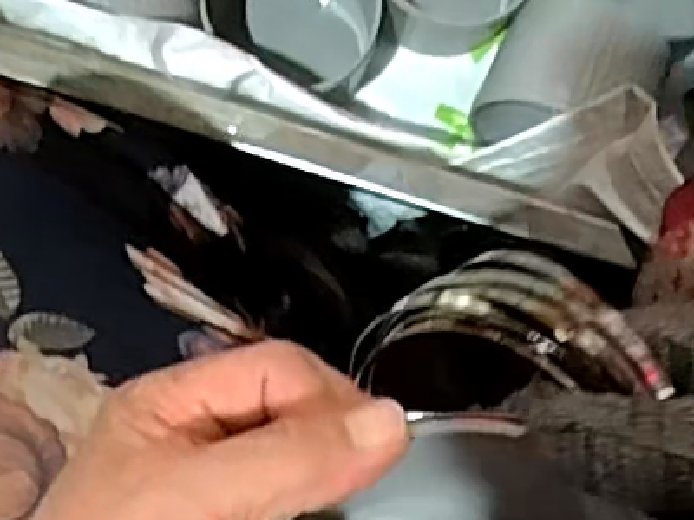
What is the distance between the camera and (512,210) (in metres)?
0.506

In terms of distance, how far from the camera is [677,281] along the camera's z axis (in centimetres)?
43.3

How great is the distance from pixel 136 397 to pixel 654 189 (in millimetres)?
314

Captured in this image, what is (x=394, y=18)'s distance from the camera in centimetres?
66.9

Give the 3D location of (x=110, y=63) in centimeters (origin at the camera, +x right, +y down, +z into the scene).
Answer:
(-11.8, -9.8, 52.3)

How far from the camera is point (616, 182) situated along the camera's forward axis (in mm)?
507

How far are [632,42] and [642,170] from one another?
135 mm

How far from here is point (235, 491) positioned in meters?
0.217

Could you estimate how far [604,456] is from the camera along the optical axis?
9.06 inches

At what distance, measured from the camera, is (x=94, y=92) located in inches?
20.50

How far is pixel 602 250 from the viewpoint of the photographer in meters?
0.505

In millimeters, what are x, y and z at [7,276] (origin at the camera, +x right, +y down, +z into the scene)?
(-111, 6, 339)

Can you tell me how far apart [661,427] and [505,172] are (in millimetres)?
347

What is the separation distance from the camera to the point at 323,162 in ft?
1.671

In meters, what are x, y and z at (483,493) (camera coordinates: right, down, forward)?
(0.044, 0.075, 0.312)
